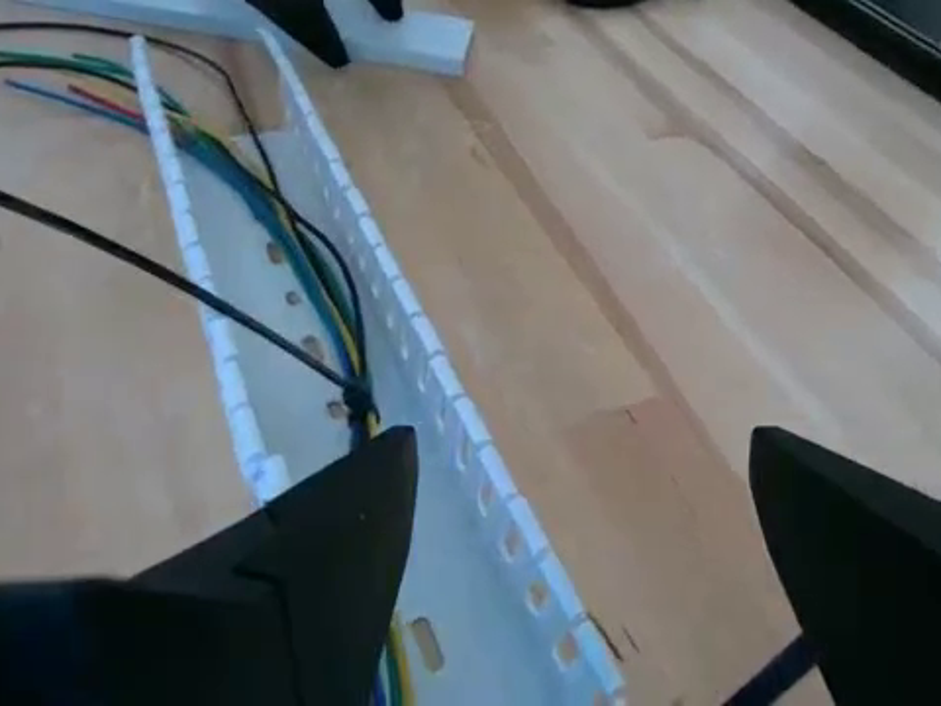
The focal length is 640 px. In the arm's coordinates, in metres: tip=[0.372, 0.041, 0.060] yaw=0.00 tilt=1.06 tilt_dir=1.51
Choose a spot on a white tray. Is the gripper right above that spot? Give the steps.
White tray: at (406, 410)
Going straight down, the gripper lands at: (552, 608)
Offset right in the image ~ -0.046 m
Offset up in the image ~ 0.057 m
Image right, in the arm's axes = (cos(yaw), sin(yaw)) = (cos(0.00), sin(0.00)) = (1.000, 0.000)
Image up, in the arm's axes = (-sin(yaw), cos(yaw)) = (0.000, 1.000)
Move = offset right * image right + offset up * image up = -0.046 * (1.000, 0.000) + 0.057 * (0.000, 1.000) = (-0.046, 0.057) m
Goal = tip + move = (0.372, 0.041) + (-0.046, 0.057) = (0.326, 0.098) m
Distance to move = sqrt((-0.046)**2 + 0.057**2) = 0.073 m
Lined up (within 0.02 m)? 0.073 >= 0.02, so no
